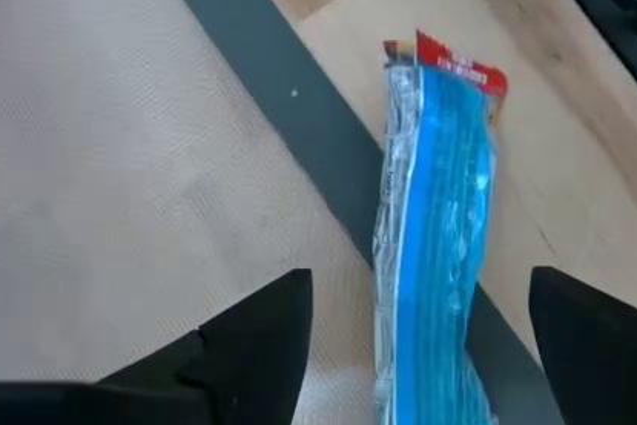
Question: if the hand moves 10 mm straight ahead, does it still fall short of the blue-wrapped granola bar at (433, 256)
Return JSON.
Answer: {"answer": true}

